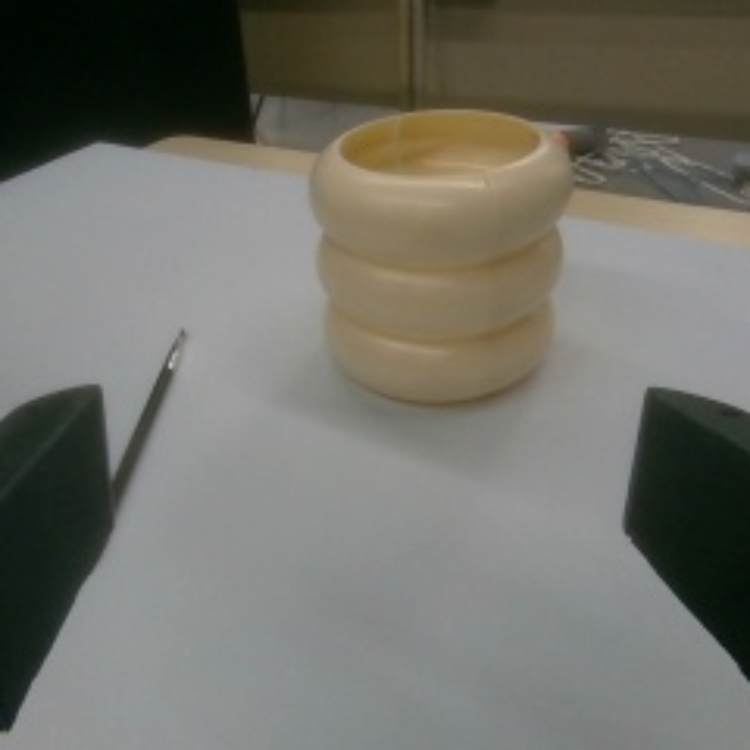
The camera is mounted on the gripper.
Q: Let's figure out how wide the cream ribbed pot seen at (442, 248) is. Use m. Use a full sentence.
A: The width across the cream ribbed pot seen at (442, 248) works out to 0.097 metres.
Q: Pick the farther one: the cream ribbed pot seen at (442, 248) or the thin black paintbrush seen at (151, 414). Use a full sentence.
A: Of the cream ribbed pot seen at (442, 248) and the thin black paintbrush seen at (151, 414), the one farther from the camera is the thin black paintbrush.
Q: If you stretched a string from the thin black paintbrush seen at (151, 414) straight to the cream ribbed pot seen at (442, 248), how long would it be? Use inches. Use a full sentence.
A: Between the thin black paintbrush seen at (151, 414) and the cream ribbed pot seen at (442, 248), the distance is 5.9 inches.
